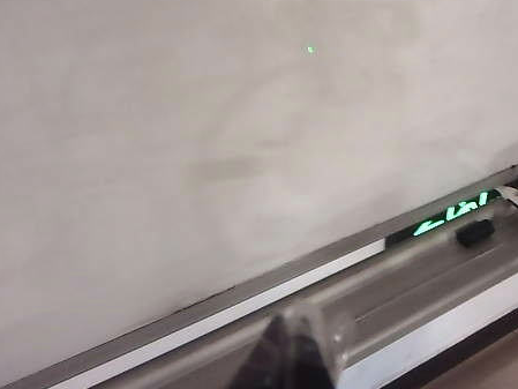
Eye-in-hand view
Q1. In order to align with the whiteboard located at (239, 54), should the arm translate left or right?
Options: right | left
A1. left

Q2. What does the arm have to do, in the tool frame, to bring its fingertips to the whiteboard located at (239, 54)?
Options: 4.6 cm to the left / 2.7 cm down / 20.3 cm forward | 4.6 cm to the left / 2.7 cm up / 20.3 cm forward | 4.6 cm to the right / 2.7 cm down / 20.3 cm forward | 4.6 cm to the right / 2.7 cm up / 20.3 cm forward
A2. 4.6 cm to the left / 2.7 cm down / 20.3 cm forward

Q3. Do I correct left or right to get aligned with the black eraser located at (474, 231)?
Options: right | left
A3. right

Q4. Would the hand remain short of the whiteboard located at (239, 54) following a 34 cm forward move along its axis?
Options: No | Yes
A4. No

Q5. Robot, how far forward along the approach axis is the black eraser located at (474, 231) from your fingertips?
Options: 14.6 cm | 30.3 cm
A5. 30.3 cm

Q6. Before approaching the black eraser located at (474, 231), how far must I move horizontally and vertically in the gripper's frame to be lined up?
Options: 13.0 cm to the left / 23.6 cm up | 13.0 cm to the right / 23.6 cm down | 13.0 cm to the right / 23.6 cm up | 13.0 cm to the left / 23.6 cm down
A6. 13.0 cm to the right / 23.6 cm down

